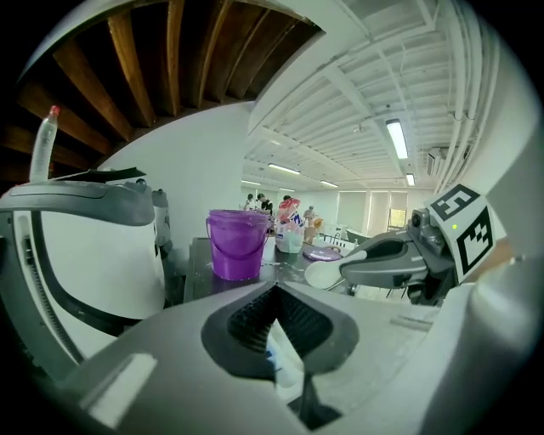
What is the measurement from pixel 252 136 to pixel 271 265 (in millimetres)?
2516

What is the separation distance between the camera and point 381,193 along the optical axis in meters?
4.15

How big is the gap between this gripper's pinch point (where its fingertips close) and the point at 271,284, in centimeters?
1.2

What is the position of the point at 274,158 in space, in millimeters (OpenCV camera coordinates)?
(23, -1809, 3648)

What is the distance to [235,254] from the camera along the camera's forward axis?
0.28 metres

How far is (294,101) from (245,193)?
12.233ft

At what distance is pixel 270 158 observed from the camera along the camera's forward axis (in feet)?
12.03

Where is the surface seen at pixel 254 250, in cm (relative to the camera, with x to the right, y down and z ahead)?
(-4.5, 7.7, 30.3)

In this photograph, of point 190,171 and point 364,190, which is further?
point 364,190

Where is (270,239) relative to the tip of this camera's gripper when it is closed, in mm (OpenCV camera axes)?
(-23, 66, 621)

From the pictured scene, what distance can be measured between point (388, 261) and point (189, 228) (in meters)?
1.66

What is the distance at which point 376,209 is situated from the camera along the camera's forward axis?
4.29 meters

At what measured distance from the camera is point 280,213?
58.7 cm

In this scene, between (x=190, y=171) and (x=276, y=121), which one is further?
(x=276, y=121)

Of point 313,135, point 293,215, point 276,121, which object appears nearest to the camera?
point 293,215

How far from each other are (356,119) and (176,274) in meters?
3.17

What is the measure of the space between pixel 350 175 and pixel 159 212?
495.9 centimetres

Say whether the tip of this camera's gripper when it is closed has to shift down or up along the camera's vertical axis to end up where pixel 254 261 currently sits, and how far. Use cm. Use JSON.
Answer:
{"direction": "down", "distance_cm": 5.4}

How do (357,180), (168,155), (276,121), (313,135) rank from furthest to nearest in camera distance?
(357,180)
(313,135)
(276,121)
(168,155)

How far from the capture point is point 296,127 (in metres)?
2.08

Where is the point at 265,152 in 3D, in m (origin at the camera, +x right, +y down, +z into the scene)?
(-0.213, -1.825, 3.308)

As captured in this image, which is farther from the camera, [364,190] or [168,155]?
[364,190]

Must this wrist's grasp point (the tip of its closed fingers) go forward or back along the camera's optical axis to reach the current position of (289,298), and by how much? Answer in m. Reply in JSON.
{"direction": "back", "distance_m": 0.024}

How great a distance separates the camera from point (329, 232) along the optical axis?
5477mm

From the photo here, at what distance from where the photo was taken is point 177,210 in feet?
4.02

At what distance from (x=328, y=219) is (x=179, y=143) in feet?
17.27

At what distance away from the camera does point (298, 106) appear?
1.54m
